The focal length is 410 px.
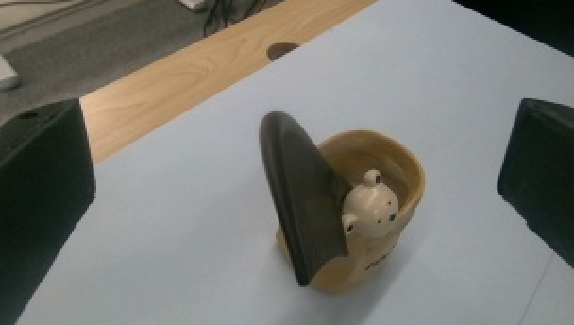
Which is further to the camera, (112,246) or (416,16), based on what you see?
(416,16)

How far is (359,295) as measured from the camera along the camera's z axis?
278 mm

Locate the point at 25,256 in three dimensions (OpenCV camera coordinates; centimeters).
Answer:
(-4.2, 1.5, 6.5)

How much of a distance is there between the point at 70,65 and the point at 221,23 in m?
0.570

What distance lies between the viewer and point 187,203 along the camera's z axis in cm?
30.6

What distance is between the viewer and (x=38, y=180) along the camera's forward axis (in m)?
0.067

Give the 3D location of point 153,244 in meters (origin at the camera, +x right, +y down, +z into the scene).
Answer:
(-0.092, 0.057, 0.281)

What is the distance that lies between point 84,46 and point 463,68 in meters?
1.346

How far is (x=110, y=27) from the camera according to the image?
1491mm

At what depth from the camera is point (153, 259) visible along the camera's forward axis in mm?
274

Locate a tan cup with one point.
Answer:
(384,184)

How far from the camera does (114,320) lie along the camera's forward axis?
0.246 metres

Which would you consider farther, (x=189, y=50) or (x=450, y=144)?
(x=189, y=50)

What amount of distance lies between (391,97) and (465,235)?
157 millimetres

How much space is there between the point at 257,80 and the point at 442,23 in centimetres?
27.0

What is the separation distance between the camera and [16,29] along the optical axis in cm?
141.2

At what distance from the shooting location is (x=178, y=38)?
4.920 ft

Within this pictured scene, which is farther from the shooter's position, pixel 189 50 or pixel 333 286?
pixel 189 50
